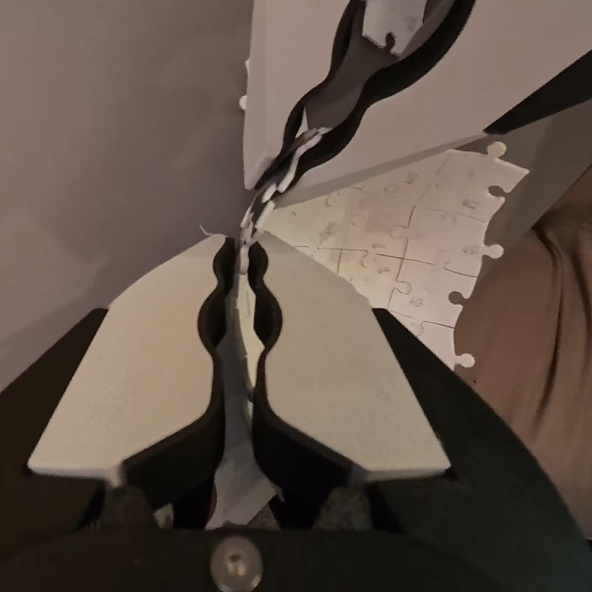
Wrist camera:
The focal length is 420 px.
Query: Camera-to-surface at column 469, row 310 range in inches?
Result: approx. 13.0 inches
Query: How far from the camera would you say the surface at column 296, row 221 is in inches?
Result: approx. 6.7 inches
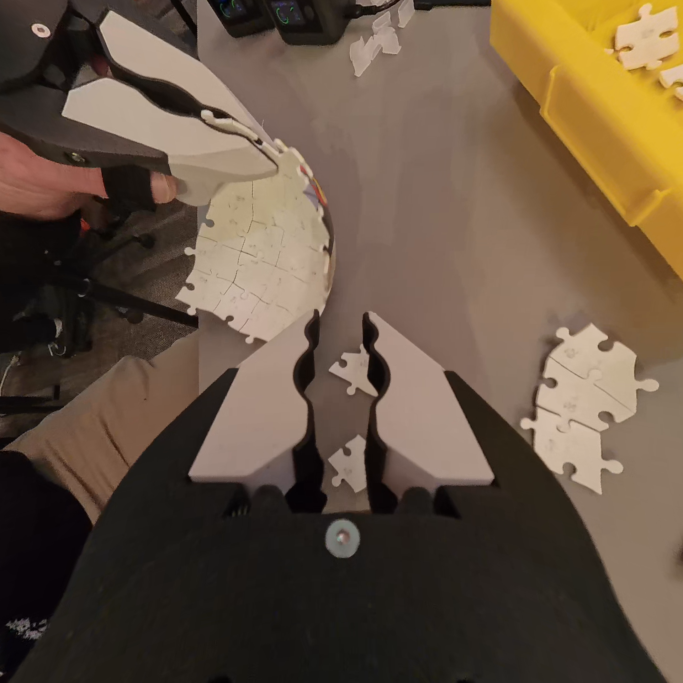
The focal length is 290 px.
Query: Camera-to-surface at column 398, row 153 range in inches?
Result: approx. 8.3 inches
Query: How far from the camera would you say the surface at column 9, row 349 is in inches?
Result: approx. 51.1 inches
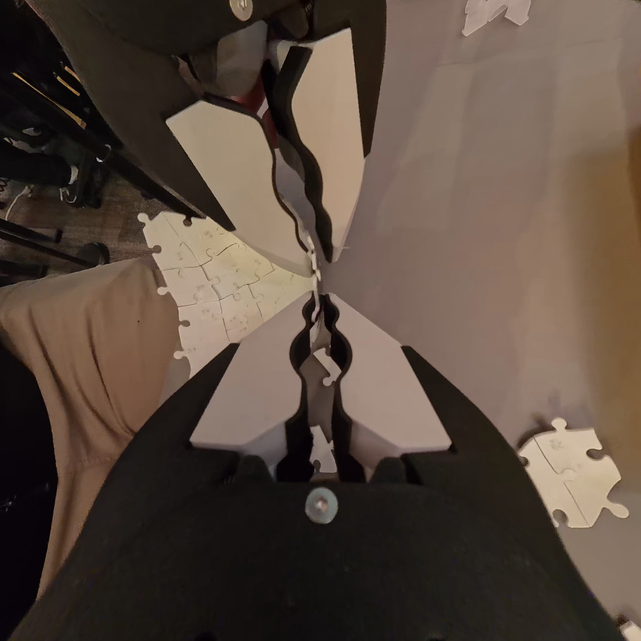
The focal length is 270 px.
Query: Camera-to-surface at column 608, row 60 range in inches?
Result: approx. 6.3 inches
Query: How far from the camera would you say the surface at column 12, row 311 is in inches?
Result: approx. 11.8 inches
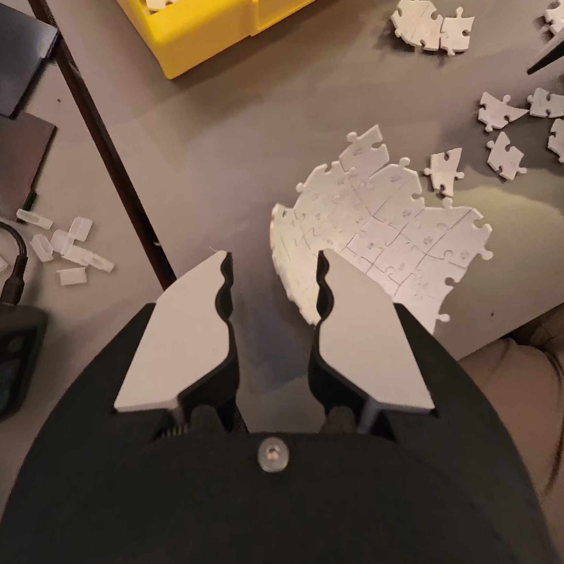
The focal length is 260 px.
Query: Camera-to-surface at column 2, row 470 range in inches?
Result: approx. 7.1 inches
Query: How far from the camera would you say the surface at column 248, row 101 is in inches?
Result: approx. 7.4 inches
